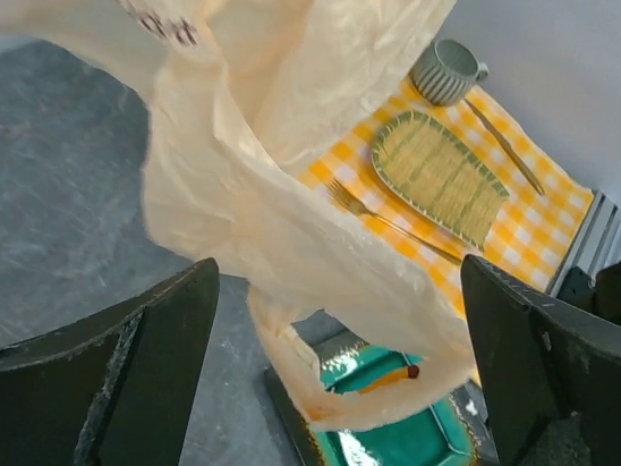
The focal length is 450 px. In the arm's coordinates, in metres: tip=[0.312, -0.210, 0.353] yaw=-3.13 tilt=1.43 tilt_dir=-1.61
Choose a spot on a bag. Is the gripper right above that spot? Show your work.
Bag: pixel (321, 62)
Spot straight below the gripper: (222, 404)
Error right in the image ≈ -0.015 m, after correcting for the viewing angle (in raw pixels, the point is right of the landing spot)
Error up in the image ≈ 0.071 m
Image right, in the arm's axes = (cos(yaw), sin(yaw)) = (cos(-3.13), sin(-3.13)) = (-1.000, -0.012)
Image up, in the arm's axes = (-sin(yaw), cos(yaw)) = (0.012, -1.000)
Move = error right × image right + error up × image up = -0.015 × (-1.000, -0.012) + 0.071 × (0.012, -1.000) = (0.016, -0.071) m
Target = tip + move = (0.312, -0.210) + (0.016, -0.071) = (0.328, -0.281) m
Distance to move = √(0.016² + (-0.071)²) = 0.073 m
Lined up (within 0.02 m)? 0.073 ≥ 0.02, so no
